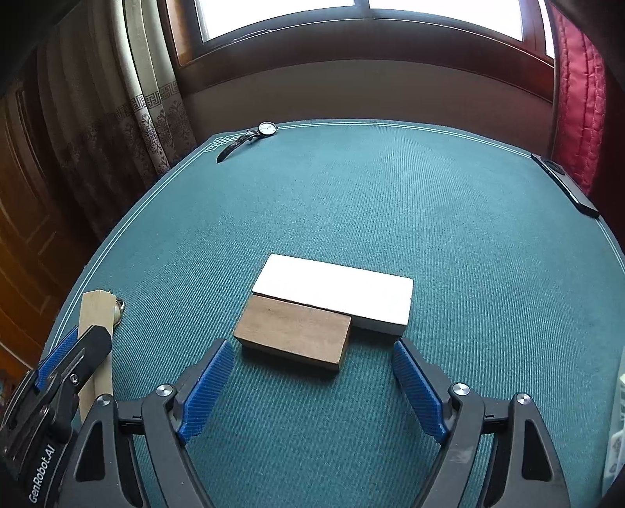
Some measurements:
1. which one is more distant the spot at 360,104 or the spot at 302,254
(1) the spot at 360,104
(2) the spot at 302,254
(1)
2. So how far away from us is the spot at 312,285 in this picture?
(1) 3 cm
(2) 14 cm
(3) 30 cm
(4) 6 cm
(2)
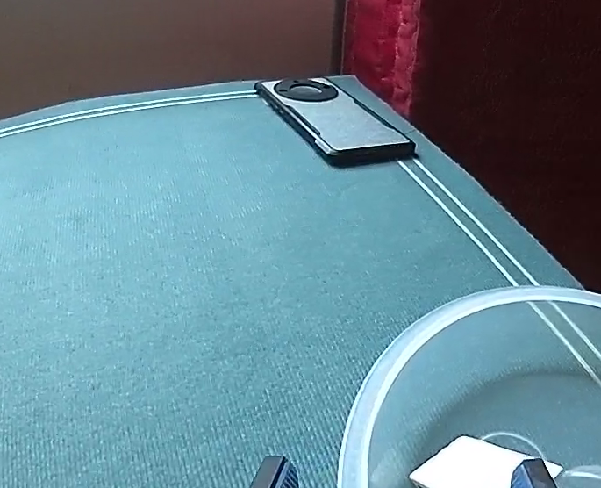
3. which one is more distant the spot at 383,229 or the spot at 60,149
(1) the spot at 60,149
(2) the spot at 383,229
(1)
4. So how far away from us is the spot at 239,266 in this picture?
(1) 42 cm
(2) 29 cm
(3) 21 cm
(2)
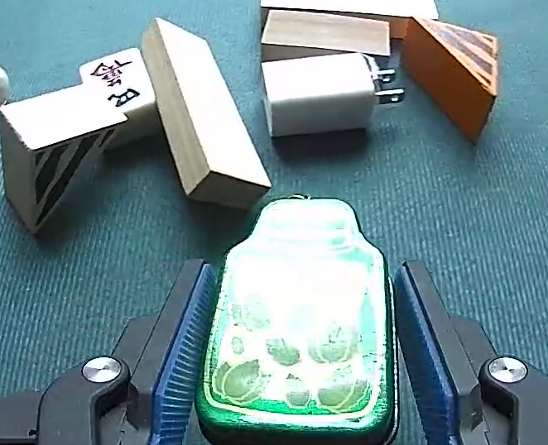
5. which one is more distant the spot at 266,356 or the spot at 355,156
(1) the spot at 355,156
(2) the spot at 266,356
(1)
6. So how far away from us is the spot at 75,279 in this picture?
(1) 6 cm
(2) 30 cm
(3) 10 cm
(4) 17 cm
(4)
